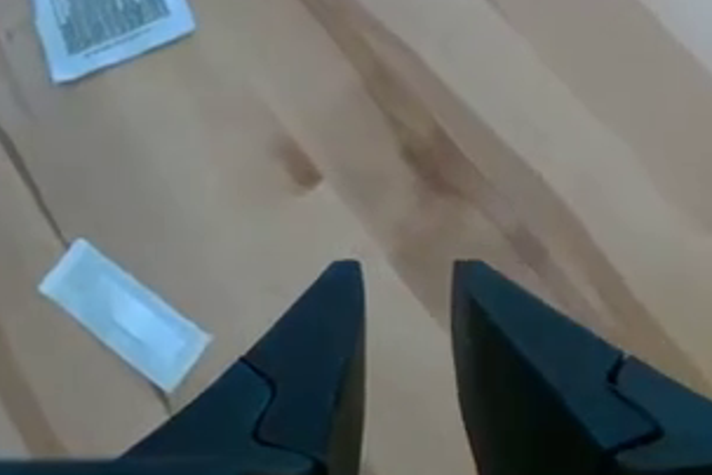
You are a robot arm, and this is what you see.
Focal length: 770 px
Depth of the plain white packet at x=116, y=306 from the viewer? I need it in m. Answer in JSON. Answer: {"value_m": 0.259}
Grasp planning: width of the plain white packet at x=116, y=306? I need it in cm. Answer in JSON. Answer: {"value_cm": 2.2}
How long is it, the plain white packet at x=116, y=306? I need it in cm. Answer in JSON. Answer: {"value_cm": 5.9}
